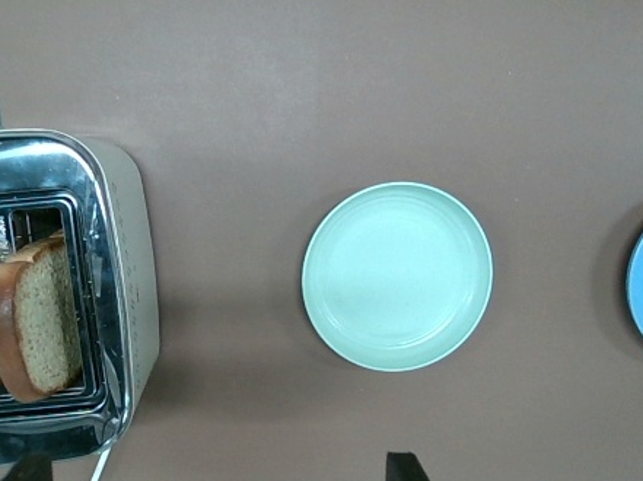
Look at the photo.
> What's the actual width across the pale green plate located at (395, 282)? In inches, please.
7.8 inches
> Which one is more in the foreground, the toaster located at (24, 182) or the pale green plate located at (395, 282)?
the toaster
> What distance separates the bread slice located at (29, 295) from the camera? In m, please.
0.383 meters
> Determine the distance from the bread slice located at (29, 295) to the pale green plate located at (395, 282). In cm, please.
36.9 centimeters
